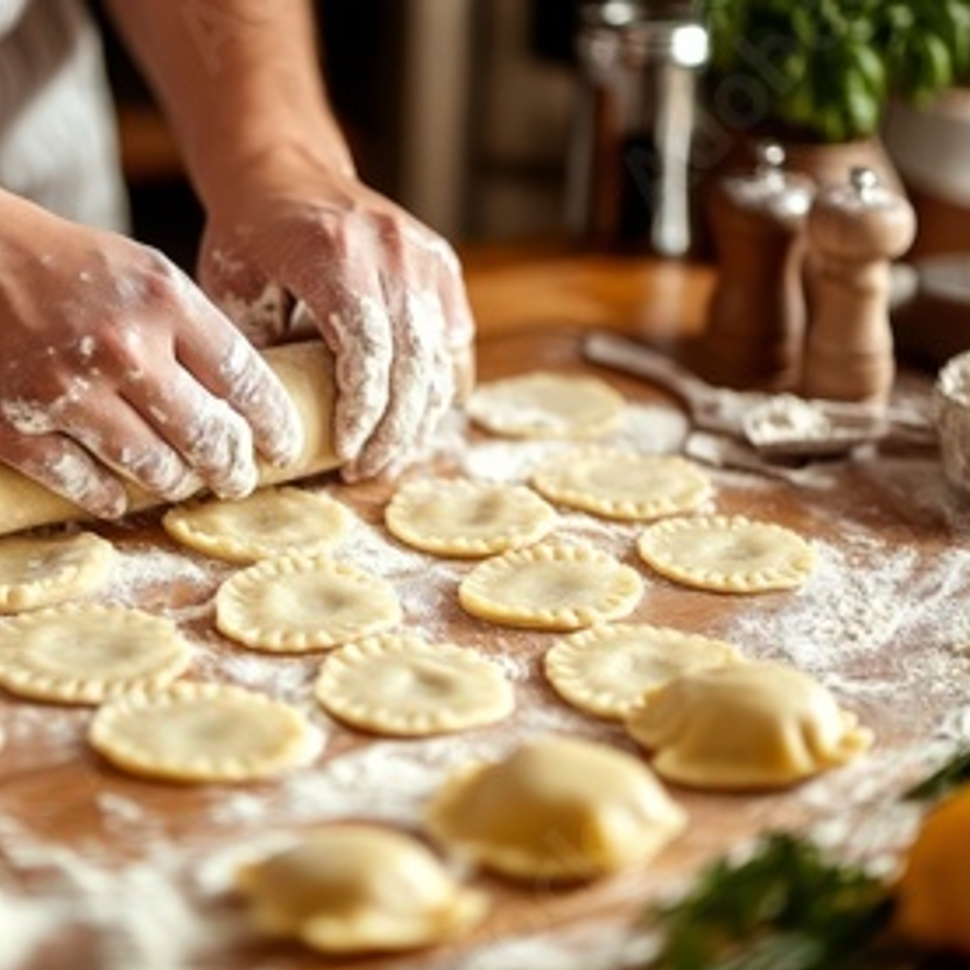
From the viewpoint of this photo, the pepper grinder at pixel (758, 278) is 1259 millimeters away.
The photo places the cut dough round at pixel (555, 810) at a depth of 914 millimeters.
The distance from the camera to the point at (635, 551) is 1117 millimeters.
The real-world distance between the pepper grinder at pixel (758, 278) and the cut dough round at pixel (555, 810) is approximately 404 millimeters.
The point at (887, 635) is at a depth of 1048 millimeters.
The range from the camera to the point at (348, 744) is 982 millimeters.
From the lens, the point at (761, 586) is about 1079 millimeters away.
